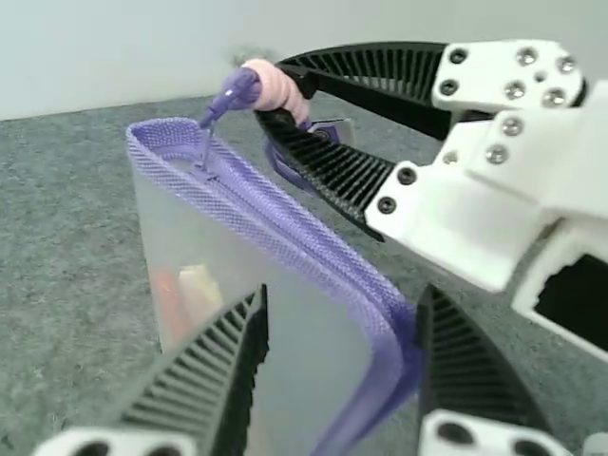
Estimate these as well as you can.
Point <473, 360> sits 10 centimeters from the camera.
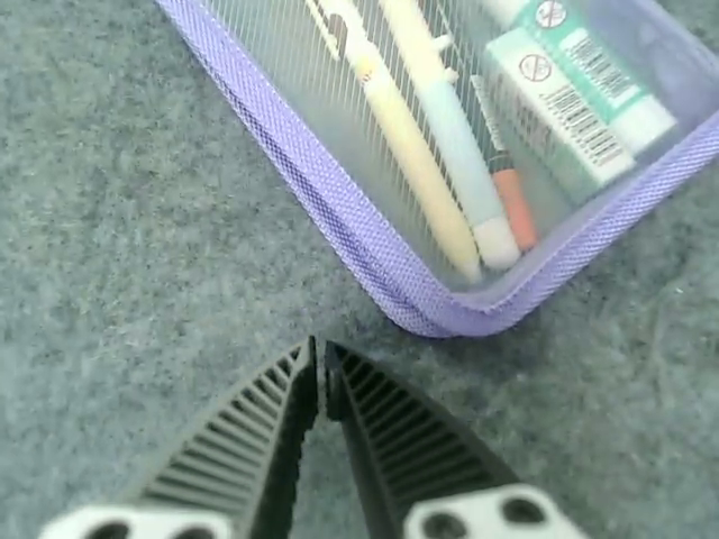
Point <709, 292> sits 17 centimeters from the camera.
